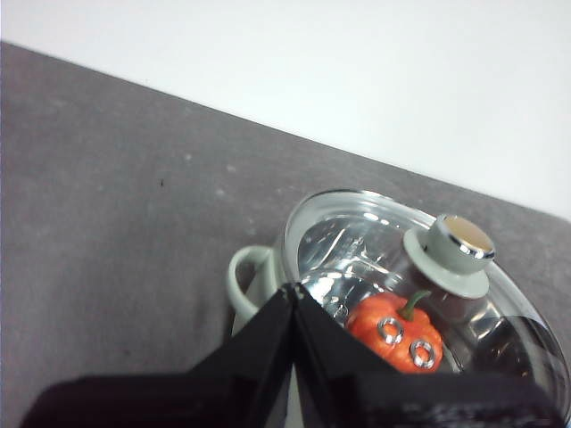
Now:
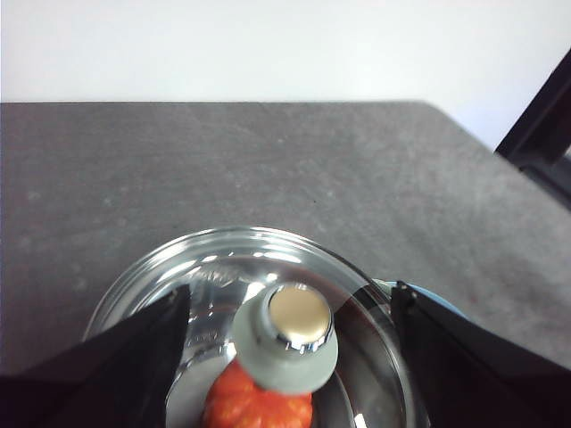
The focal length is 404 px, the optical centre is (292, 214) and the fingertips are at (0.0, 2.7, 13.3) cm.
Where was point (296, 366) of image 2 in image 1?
[454, 275]
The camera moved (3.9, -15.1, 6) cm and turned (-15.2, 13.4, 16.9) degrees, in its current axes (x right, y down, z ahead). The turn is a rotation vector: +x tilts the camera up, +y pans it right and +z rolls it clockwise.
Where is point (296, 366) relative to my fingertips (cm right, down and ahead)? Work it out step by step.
Same point in image 1: (454, 275)
Lens distortion: small
Corrected for the turn = (454, 275) rotated by (15.2, -13.4, -16.9) degrees = (348, 134)
Shift in y = 134 − 366 = -232 px
Pixels from centre = 134 − 214 = -80 px
Depth = (focal length × move down − pixels from centre × move ahead) / shift = (404 × (-15.1) − (-80) × 6) / (-232) = (-6100.4 − (-480)) / (-232) = -5620.4 / (-232) = 24.2 cm
Right of the camera = (x − centre x) × depth / focal length = (296 − 292) × 24.2 / 404 = 0.2 cm
Down from the camera = (y − centre y) × depth / focal length = (366 − 214) × 24.2 / 404 = 9.1 cm
From the fingertips = (right, down, depth) − fingertips = (0.2, 9.1, 24.2) − (0.0, 2.7, 13.3) = (0.2, 6.4, 10.9) cm
Would closing now pinch that exact spot? no
